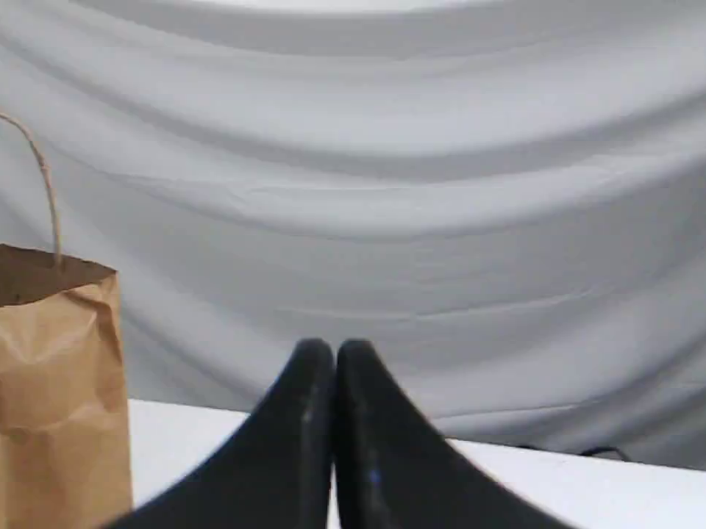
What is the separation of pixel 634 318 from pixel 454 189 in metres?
0.433

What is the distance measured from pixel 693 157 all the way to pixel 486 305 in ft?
1.405

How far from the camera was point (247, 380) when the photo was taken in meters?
1.387

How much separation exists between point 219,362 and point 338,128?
554 millimetres

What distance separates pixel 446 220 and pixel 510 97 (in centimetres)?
23.4

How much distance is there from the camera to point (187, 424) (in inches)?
29.07

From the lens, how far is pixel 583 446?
141.6 cm

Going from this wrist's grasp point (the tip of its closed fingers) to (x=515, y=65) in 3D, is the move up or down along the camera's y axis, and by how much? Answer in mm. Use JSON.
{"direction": "up", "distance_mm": 343}

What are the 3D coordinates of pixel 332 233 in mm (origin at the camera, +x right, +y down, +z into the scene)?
(-37, -57, 1207)

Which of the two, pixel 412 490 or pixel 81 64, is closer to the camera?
pixel 412 490

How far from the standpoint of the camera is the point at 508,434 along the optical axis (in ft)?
4.608

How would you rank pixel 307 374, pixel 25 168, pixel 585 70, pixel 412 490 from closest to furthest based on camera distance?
pixel 412 490
pixel 307 374
pixel 585 70
pixel 25 168

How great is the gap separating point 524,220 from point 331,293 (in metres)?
0.381

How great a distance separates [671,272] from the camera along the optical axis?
4.067 feet

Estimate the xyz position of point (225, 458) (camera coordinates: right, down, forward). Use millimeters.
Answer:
(-14, 22, 77)

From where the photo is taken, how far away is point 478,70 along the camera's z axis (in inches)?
42.75

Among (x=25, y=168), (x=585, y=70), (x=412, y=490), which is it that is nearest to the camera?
(x=412, y=490)

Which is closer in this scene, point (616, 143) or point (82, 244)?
point (616, 143)

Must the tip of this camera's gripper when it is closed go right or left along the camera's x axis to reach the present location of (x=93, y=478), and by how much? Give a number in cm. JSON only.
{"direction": "left", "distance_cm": 13.8}

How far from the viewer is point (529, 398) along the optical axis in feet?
4.464

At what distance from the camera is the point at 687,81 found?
103.5 cm

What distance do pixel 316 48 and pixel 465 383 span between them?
0.715m

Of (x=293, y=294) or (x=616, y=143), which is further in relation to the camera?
(x=293, y=294)

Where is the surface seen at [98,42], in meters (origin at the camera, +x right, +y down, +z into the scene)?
(-0.444, -0.387, 1.143)

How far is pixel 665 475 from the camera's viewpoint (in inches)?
26.86

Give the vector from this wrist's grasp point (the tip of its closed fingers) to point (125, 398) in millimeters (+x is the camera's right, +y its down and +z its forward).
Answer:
(-127, 54, 264)

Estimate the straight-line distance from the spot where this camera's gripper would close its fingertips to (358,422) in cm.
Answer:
3.3
